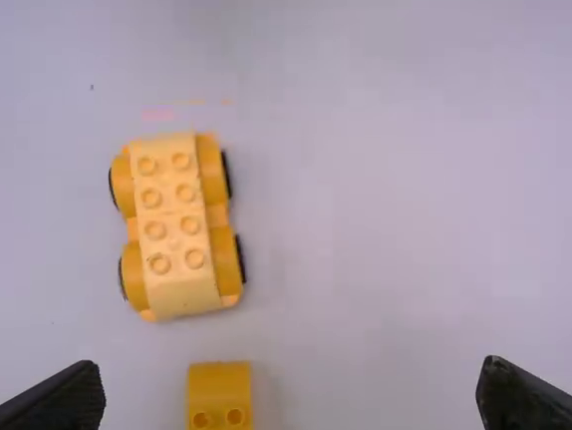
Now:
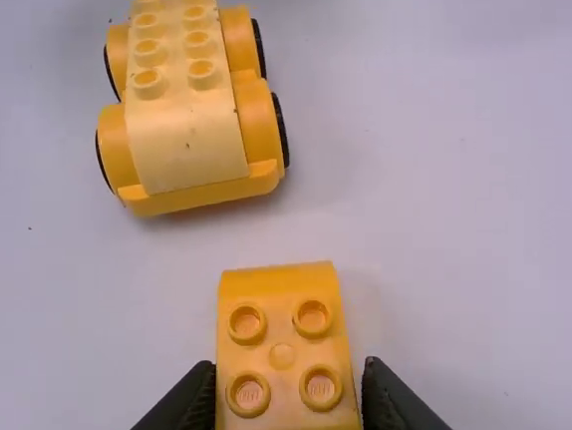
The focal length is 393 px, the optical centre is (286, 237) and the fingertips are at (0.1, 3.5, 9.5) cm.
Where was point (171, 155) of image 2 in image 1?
[174, 308]
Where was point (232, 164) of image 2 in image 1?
[210, 303]
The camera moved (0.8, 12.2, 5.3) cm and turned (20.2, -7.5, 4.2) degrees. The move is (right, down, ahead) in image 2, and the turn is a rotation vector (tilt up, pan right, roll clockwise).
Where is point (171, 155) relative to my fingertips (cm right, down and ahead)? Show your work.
In image 1: (174, 308)
Lens distortion: small
With the camera's turn undone = (174, 308) rotated by (-20.2, 7.5, -4.2) degrees = (228, 471)
Disparity in y = 471 - 155 = 316 px
Pixels from centre = 471 - 237 = 234 px
Depth = (focal length * move down - pixels from centre * move ahead) / disparity = (393 * 12.2 - 234 * 5.3) / 316 = (4794.6 - 1240.2) / 316 = 3554.4 / 316 = 11.2 cm
Right of the camera = (x - centre x) * depth / focal length = (171 - 286) * 11.2 / 393 = -3.3 cm
Down from the camera = (y - centre y) * depth / focal length = (155 - 237) * 11.2 / 393 = -2.3 cm
Offset = (right, down, depth) - fingertips = (-3.3, -2.3, 11.2) - (0.1, 3.5, 9.5) = (-3.4, -5.8, 1.7) cm
Between the fingers? no
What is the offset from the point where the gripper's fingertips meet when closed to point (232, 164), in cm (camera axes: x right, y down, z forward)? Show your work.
In image 1: (210, 303)
Lens distortion: small
With the camera's turn undone = (210, 303) rotated by (-20.2, 7.5, -4.2) degrees = (267, 463)
Disparity in y = 463 - 164 = 299 px
Pixels from centre = 463 - 237 = 226 px
Depth = (focal length * move down - pixels from centre * move ahead) / disparity = (393 * 12.2 - 226 * 5.3) / 299 = (4794.6 - 1197.8) / 299 = 3596.8 / 299 = 12.0 cm
Right of the camera = (x - centre x) * depth / focal length = (232 - 286) * 12.0 / 393 = -1.6 cm
Down from the camera = (y - centre y) * depth / focal length = (164 - 237) * 12.0 / 393 = -2.2 cm
Offset = (right, down, depth) - fingertips = (-1.6, -2.2, 12.0) - (0.1, 3.5, 9.5) = (-1.7, -5.7, 2.5) cm
Between the fingers? no
